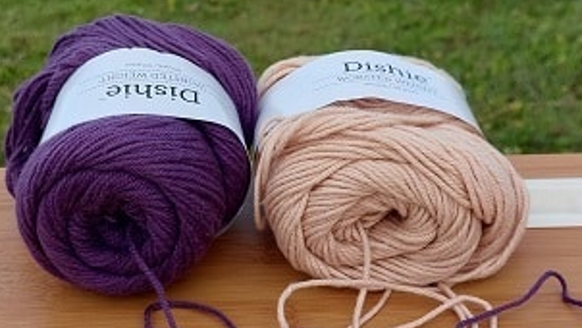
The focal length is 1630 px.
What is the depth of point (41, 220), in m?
0.522
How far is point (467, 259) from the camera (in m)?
0.541
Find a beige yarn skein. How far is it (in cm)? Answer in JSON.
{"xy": [386, 191], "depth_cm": 52.4}
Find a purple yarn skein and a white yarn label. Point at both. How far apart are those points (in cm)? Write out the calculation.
Purple yarn skein: pixel (128, 166), depth ~ 51.1 cm
White yarn label: pixel (363, 85), depth ~ 54.8 cm
Offset across the image ~ 8.1 cm
Depth offset = 54.8 - 51.1 = 3.7 cm
Total distance = sqrt(offset across the image**2 + depth offset**2) = sqrt(8.1**2 + 3.7**2) = 8.9 cm
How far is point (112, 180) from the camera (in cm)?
51.2
